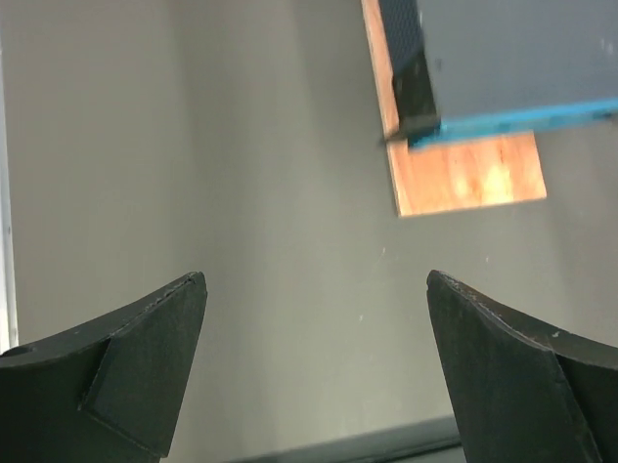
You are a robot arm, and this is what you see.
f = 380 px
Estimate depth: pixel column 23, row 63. about 474mm
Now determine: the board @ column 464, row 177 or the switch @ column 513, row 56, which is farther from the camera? the board
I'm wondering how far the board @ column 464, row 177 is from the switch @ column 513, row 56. about 334mm
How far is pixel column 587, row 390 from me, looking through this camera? about 60mm
